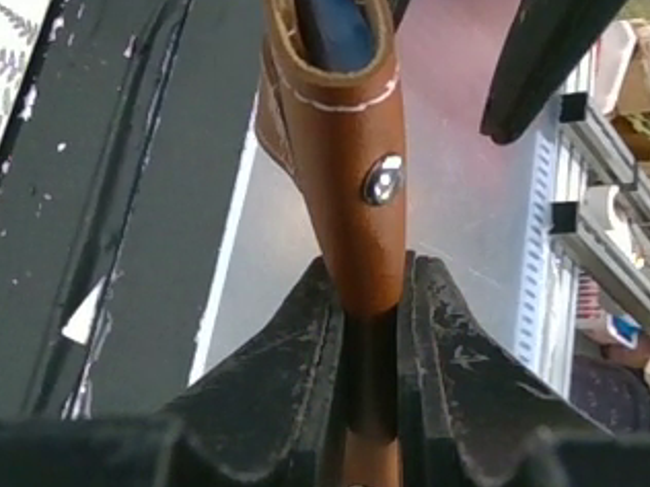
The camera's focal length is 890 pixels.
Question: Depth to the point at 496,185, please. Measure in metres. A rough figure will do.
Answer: about 0.69 metres

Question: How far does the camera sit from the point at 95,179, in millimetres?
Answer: about 379 millimetres

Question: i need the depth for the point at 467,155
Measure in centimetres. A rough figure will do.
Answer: about 66 centimetres

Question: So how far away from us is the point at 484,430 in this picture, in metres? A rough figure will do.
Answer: about 0.08 metres

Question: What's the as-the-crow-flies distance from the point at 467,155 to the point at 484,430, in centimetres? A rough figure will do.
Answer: about 59 centimetres

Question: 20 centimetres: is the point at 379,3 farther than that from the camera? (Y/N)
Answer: N

